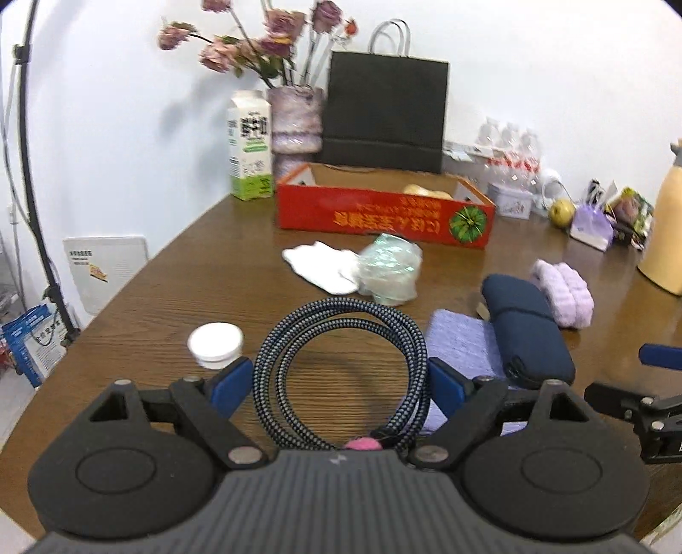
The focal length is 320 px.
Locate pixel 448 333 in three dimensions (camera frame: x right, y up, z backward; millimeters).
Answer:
(95, -42, -264)

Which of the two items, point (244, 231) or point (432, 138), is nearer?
point (244, 231)

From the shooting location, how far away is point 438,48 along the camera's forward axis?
593 millimetres

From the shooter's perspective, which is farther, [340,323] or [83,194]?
[83,194]

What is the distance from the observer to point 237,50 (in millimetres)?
454

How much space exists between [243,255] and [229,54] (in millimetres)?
392

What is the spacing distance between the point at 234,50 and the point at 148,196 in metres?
0.534

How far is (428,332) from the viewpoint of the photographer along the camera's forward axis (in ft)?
0.874

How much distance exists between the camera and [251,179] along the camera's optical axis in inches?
24.33

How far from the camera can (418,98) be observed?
1.851ft

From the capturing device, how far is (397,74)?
54.6 centimetres

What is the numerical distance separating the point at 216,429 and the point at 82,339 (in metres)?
0.273

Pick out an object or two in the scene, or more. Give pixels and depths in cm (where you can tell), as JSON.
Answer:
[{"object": "crumpled plastic bag", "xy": [390, 271], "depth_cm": 28.5}, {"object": "brown table", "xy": [205, 277], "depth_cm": 34.4}, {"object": "black-and-white braided cable coil", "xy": [341, 309]}, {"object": "white lid", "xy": [215, 343], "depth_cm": 22.4}, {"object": "thermos", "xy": [665, 239]}, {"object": "red cardboard box", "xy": [384, 213], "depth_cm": 44.9}]

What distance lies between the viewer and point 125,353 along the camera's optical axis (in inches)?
8.84

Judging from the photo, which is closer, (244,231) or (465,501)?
(465,501)

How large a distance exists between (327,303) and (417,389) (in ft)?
0.211

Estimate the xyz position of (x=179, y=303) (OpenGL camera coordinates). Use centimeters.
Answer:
(-16.3, -1.9, -29.6)

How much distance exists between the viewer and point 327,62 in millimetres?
622
